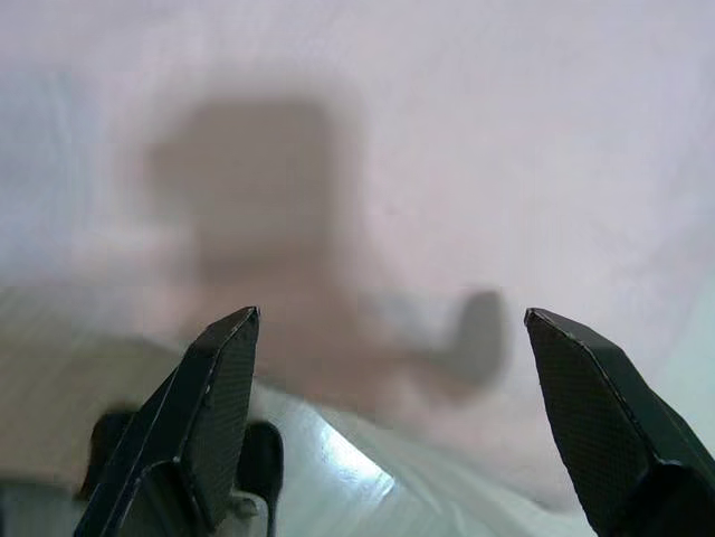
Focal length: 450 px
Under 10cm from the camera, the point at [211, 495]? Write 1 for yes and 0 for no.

1

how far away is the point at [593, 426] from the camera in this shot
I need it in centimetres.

8cm

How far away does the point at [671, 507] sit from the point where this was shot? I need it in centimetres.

7cm

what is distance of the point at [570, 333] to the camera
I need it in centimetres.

9cm

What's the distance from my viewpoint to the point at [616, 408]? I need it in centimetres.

7cm

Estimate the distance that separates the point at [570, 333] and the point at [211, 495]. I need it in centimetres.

7cm

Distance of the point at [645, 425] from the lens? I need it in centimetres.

7cm

